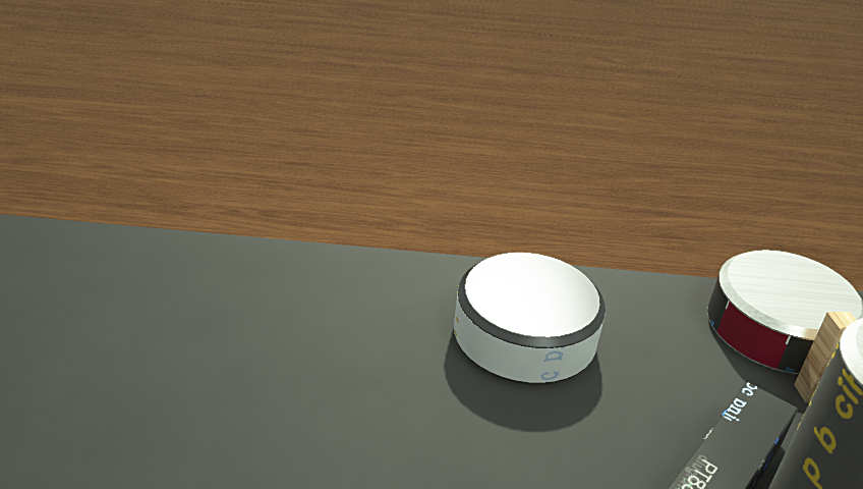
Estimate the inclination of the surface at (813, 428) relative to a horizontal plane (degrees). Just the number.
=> 90
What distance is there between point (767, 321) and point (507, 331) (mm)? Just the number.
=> 153
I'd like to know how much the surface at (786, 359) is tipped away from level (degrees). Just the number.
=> 90
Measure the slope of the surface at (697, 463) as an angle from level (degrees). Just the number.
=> 0
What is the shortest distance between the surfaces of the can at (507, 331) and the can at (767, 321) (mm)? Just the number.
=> 76
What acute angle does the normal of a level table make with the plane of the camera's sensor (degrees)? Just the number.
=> 35
